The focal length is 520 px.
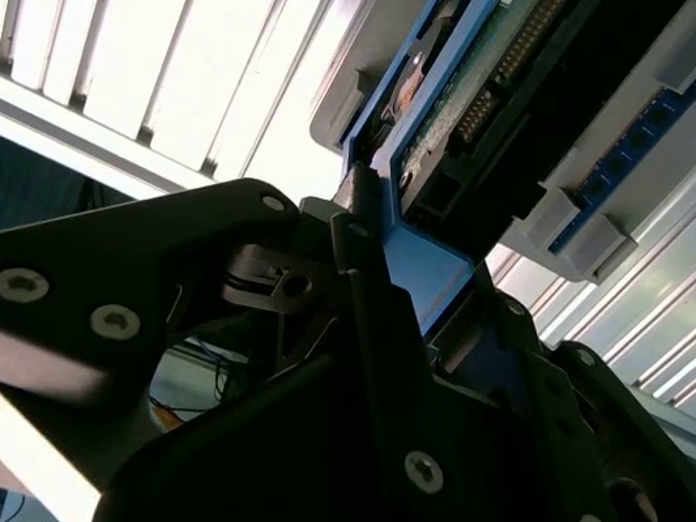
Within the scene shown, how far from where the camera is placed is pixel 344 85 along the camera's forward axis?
0.280m

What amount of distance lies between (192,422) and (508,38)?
94 mm

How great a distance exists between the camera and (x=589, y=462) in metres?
0.081

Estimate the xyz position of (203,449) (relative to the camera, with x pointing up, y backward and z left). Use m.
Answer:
(-0.023, -0.064, 0.018)

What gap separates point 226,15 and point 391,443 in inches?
10.32

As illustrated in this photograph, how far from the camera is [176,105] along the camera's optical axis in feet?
0.974

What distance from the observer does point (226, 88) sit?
29.0 cm

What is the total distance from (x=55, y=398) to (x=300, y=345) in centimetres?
4.6

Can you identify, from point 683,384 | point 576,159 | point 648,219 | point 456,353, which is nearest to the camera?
point 456,353

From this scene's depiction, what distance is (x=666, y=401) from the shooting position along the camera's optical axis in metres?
0.403

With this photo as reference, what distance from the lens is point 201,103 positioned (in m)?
0.296

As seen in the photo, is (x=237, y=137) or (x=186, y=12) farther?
(x=237, y=137)

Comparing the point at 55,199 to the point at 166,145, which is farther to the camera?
the point at 55,199

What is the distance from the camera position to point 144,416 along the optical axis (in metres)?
0.073

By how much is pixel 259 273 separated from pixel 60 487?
0.173ft

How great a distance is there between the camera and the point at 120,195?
1.189m

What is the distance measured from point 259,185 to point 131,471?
0.070 m

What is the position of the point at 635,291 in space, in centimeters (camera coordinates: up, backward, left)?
(-2.1, -34.8, -19.8)

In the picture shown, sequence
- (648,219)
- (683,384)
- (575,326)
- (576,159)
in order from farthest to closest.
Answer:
(683,384) → (575,326) → (648,219) → (576,159)

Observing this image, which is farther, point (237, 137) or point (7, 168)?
point (7, 168)

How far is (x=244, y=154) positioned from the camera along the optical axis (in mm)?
311

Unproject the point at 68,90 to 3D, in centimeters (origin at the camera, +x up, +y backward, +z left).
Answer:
(9.6, -29.4, 15.7)
